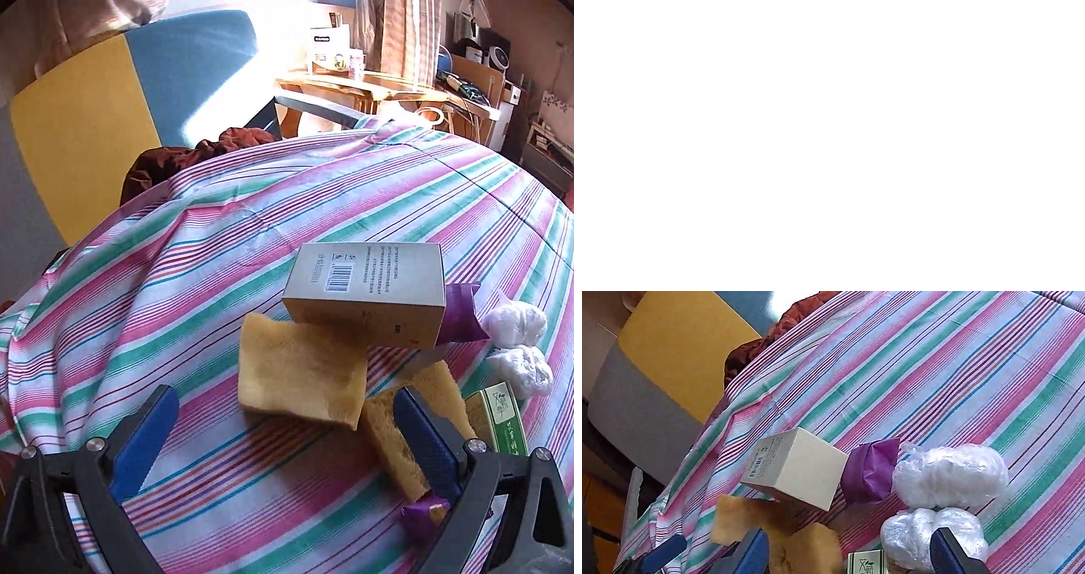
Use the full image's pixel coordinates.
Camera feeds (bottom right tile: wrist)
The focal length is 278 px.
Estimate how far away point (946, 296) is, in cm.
29.4
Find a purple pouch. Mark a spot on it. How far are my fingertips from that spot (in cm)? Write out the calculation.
Where the fingertips would meet: pixel (851, 532), depth ≈ 12.9 cm
Purple pouch: pixel (871, 472), depth ≈ 20.4 cm
Ahead = object depth − fingertip depth = 20.4 − 12.9 = 7.5 cm
Right of the fingertips ≈ 1.5 cm
Down from the fingertips ≈ -2.4 cm
Distance = √(ahead² + right² + down²) = √(7.5² + 1.5² + (-2.4)²) = 8.0 cm
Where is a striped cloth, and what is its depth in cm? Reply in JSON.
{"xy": [1035, 330], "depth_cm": 20.5}
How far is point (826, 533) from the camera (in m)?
0.208
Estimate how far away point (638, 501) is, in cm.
83.6
